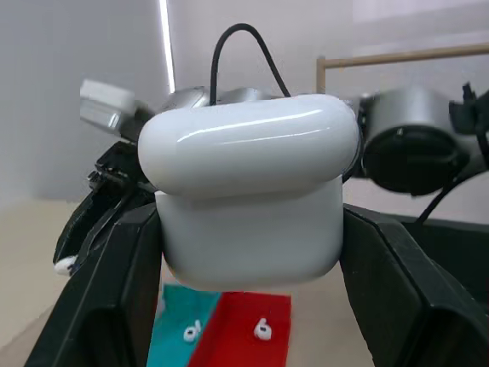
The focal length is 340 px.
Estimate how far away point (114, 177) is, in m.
0.207
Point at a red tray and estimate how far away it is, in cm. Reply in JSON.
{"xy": [230, 358], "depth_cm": 30.6}
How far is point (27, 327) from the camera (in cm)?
36.6
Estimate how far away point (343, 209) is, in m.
0.097
